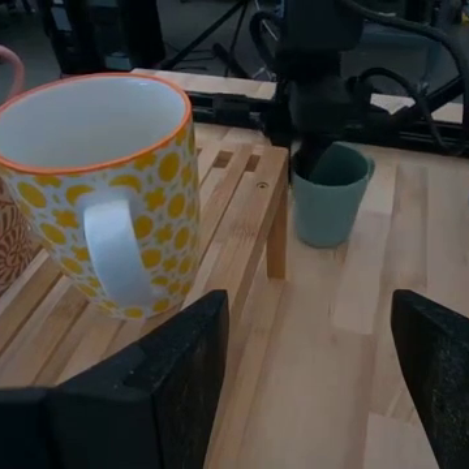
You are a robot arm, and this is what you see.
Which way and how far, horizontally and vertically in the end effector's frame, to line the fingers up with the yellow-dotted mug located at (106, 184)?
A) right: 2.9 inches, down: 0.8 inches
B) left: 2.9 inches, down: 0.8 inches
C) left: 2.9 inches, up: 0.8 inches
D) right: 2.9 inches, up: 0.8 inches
C

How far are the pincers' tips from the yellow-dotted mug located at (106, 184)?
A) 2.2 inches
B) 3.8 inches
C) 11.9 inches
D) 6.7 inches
B

